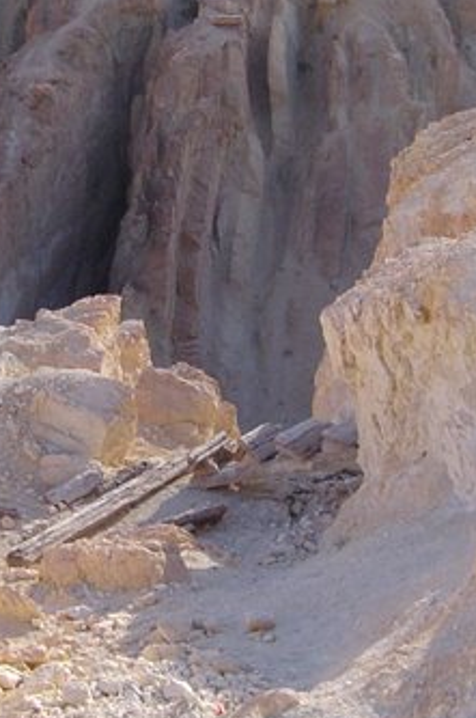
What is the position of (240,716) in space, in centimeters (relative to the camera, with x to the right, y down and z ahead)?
(1, 107, 534)

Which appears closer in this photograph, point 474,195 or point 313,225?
point 474,195

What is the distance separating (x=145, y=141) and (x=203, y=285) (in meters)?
2.07

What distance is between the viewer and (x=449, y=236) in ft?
31.7

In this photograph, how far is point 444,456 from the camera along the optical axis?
7.18m

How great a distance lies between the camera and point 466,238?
7.48 metres

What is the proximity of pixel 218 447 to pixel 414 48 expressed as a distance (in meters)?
13.6

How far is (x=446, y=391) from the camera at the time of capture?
724 cm

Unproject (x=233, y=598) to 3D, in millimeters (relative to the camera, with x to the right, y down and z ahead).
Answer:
(-18, 973, 7242)

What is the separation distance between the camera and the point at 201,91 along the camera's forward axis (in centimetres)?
2092

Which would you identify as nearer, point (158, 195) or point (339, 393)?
point (339, 393)

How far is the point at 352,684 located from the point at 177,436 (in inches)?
238

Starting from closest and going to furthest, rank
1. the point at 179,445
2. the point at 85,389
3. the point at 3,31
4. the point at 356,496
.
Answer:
the point at 356,496, the point at 85,389, the point at 179,445, the point at 3,31

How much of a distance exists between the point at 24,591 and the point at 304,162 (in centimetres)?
1488

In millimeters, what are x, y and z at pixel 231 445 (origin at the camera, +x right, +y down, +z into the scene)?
(-36, 478, 9860)

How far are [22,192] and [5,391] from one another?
11877 millimetres

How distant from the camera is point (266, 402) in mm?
19356

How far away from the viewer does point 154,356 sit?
19.3m

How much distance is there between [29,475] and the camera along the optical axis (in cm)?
883

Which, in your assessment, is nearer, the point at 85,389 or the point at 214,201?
the point at 85,389

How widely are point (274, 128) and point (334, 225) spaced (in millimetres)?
1654

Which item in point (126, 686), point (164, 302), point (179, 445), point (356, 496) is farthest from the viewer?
point (164, 302)

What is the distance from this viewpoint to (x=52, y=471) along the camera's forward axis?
29.1 feet
